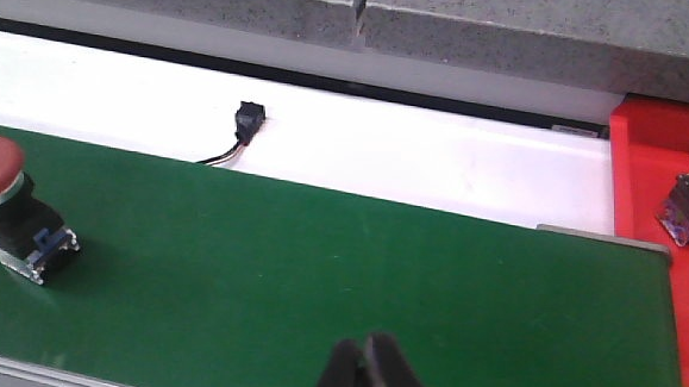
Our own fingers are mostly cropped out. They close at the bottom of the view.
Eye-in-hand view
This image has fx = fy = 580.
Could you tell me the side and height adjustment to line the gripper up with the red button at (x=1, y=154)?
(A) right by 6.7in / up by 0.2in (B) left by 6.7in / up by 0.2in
(B) left by 6.7in / up by 0.2in
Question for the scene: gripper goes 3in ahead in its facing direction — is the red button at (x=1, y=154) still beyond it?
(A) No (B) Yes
(B) Yes
